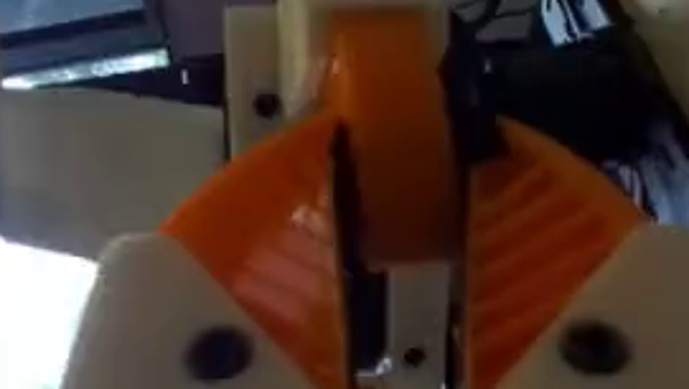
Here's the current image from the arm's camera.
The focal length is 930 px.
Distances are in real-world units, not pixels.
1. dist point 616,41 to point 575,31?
5.8 centimeters.
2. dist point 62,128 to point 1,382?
316.5 centimeters.
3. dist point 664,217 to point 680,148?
4.5 centimeters.
